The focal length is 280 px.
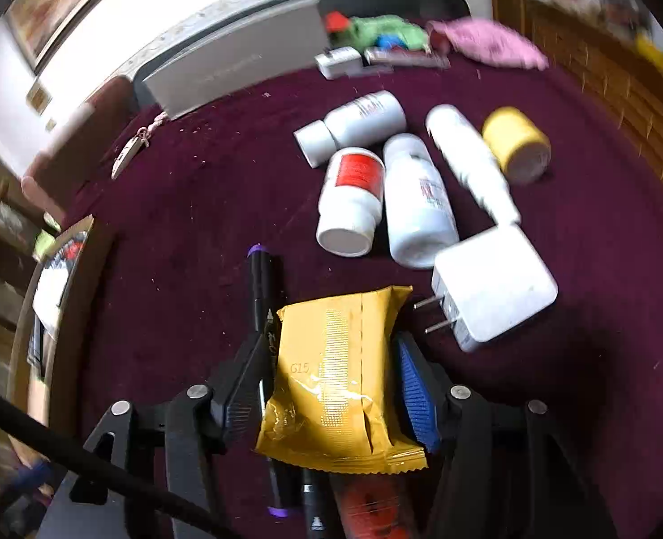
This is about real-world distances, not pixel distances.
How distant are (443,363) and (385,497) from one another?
6.7 centimetres

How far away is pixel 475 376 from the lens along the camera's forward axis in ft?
0.352

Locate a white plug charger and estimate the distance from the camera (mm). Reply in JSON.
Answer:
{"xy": [493, 289], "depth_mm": 102}

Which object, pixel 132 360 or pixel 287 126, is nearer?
pixel 132 360

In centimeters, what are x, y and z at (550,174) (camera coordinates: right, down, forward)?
(15.9, -6.8, 14.4)

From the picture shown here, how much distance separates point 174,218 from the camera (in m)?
0.219

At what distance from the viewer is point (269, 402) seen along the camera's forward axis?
100 mm

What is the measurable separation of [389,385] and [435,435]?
0.110ft

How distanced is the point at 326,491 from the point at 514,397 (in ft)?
0.307

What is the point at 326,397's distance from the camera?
0.095 meters

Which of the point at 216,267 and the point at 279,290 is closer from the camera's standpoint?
the point at 279,290

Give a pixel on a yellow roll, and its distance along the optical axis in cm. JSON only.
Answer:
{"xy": [515, 143], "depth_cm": 12.5}

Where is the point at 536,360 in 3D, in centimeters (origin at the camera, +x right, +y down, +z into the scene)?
(9.9, 4.3, 10.1)

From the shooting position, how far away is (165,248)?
203 mm

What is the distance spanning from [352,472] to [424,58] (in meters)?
0.387

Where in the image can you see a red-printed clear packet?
(372, 513)

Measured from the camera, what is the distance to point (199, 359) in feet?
0.481

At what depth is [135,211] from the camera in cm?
25.3

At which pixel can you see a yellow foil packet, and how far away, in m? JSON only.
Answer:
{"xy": [336, 370], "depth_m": 0.098}

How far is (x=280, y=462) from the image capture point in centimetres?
9.7

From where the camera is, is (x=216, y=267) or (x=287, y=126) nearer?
(x=216, y=267)
